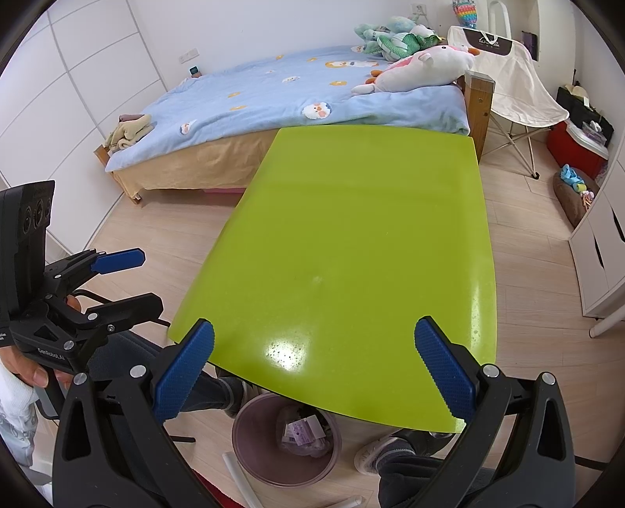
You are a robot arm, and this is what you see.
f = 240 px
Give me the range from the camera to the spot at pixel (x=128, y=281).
38.5 inches
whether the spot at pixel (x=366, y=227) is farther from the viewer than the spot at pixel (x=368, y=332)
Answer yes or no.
yes
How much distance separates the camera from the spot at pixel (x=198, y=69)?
58.7 inches
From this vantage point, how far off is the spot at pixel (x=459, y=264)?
11.4 inches
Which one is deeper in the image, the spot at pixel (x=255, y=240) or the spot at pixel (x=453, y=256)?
the spot at pixel (x=255, y=240)
